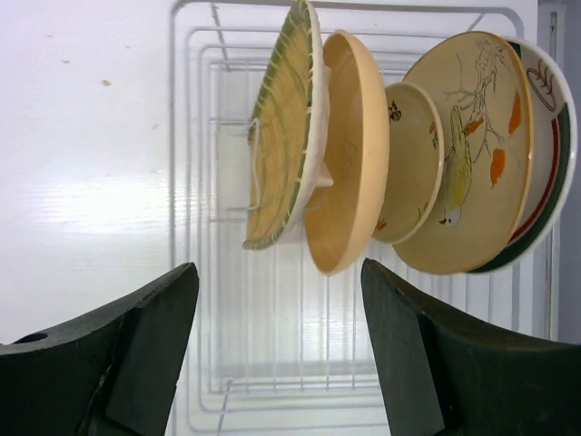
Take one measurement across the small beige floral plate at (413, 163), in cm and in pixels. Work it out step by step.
Actual span ≈ 13.1 cm
Opposite edges: (405, 240), (418, 86)
Apparent span = √((418 − 405)² + (240 − 86)²) = 155 px
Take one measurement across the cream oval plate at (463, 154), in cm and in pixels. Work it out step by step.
Actual span ≈ 18.4 cm
Opposite edges: (459, 272), (473, 32)
Apparent span = √((473 − 459)² + (272 − 32)²) = 240 px
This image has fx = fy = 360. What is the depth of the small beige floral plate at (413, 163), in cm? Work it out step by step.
Distance = focal length × actual span ÷ apparent span = 360 × 13.1 ÷ 155 = 30.4 cm
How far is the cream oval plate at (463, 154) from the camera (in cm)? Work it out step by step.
Distance = focal length × actual span ÷ apparent span = 360 × 18.4 ÷ 240 = 27.6 cm
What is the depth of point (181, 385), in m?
0.413
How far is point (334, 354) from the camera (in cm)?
42.5
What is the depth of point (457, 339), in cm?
6.7
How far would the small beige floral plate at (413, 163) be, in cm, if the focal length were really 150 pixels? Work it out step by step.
Distance = focal length × actual span ÷ apparent span = 150 × 13.1 ÷ 155 = 12.7 cm
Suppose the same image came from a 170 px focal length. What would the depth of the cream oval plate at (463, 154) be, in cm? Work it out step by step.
Distance = focal length × actual span ÷ apparent span = 170 × 18.4 ÷ 240 = 13.0 cm
